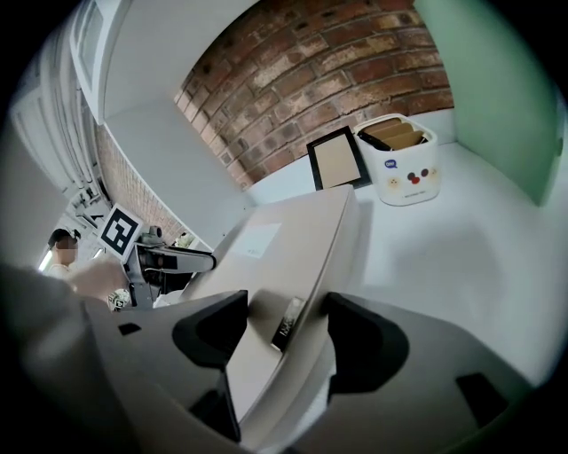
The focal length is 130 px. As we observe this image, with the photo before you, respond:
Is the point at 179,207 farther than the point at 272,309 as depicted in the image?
Yes

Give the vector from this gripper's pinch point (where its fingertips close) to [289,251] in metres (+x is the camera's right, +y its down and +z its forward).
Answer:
(0.009, -0.033, 0.004)

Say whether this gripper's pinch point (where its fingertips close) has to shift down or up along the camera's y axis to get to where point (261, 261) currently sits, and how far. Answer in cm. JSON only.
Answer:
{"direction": "up", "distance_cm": 2.3}

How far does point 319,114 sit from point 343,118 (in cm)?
6.7

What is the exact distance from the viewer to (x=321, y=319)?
0.086 meters

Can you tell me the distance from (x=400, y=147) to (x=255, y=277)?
0.233 meters

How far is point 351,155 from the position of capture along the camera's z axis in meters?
0.244

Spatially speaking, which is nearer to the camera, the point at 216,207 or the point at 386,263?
the point at 386,263

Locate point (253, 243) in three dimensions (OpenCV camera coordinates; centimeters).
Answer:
(-3.5, 1.6, 13.7)

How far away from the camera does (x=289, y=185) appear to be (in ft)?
1.304

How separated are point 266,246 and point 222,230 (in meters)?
0.299

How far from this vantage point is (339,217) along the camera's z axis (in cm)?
11.0

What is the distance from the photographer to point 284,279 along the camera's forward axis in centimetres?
9.8

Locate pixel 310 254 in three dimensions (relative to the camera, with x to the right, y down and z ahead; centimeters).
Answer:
(1.8, 2.0, 10.1)

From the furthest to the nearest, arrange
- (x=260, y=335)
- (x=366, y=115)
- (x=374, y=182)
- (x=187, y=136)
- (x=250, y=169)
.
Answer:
(x=250, y=169)
(x=187, y=136)
(x=366, y=115)
(x=374, y=182)
(x=260, y=335)

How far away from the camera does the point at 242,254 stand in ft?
0.446

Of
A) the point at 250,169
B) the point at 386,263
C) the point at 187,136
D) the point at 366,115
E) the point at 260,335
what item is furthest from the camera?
the point at 250,169

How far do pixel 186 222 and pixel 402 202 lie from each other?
17.11 inches

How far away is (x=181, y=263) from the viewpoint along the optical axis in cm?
15.8

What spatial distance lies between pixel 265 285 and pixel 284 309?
0.087ft

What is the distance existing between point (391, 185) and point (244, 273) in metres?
0.208

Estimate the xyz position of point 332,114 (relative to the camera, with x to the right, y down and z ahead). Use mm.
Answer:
(120, -301, 284)

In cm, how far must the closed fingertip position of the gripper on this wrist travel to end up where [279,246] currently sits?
3.8

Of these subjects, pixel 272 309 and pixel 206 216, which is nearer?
pixel 272 309

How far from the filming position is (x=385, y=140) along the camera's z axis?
0.474 feet

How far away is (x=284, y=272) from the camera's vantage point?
0.101 m

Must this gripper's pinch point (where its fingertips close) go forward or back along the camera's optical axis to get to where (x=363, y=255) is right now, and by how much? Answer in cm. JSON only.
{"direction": "forward", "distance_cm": 4.8}
